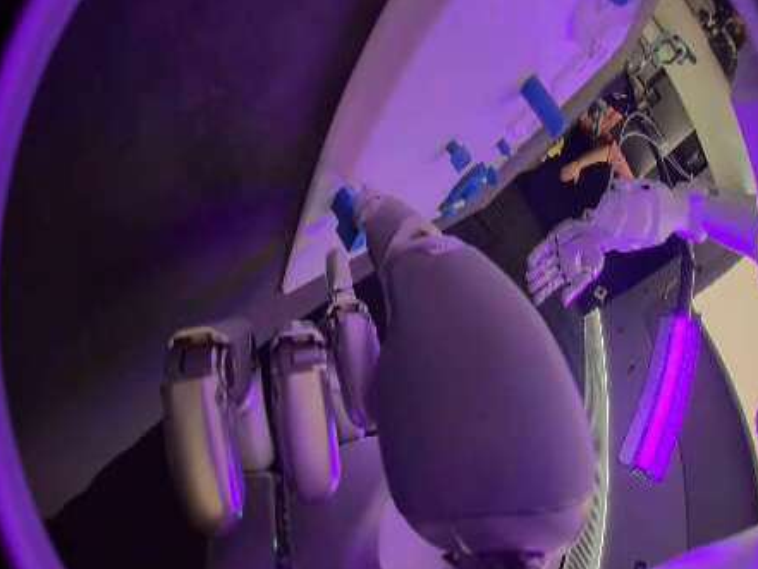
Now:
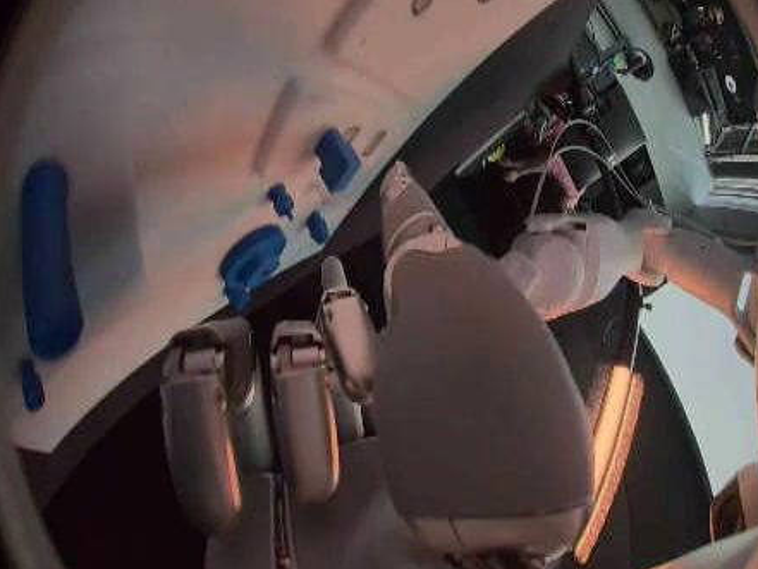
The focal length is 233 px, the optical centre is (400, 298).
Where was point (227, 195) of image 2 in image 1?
[499, 131]
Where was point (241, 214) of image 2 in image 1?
[488, 146]
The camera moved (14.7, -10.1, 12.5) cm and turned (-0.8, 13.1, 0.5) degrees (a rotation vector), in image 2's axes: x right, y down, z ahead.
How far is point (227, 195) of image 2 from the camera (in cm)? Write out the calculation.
Match in image 1: (499, 131)
Lens distortion: too large to triangulate
Depth ≈ 10.1 cm
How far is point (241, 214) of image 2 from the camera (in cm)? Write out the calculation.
Match in image 1: (488, 146)
Lens distortion: too large to triangulate
Depth ≈ 12.6 cm
